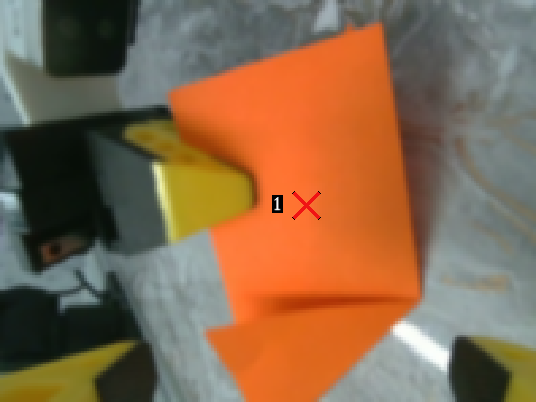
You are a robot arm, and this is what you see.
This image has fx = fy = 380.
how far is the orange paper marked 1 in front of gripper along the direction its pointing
Approximately 6.6 centimeters.
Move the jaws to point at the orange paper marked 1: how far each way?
Move 0.3 centimeters to the right and 1.2 centimeters up.
